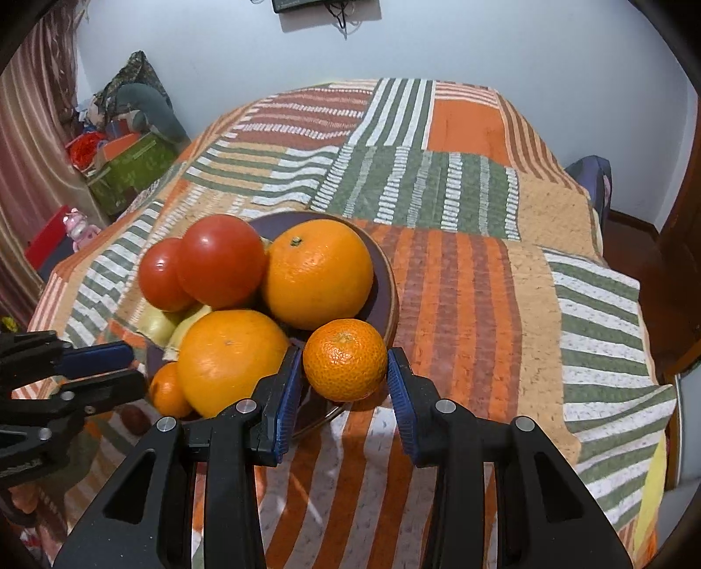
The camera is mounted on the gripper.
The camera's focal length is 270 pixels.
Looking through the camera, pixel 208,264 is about 4.5 in away.
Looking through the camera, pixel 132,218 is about 13.1 in away.
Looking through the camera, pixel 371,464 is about 4.2 in away.
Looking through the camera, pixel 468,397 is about 4.8 in away.
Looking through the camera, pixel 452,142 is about 11.3 in away.
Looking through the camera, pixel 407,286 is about 7.0 in away.
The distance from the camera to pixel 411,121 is 12.9 in.
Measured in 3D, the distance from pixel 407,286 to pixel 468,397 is 3.3 in.
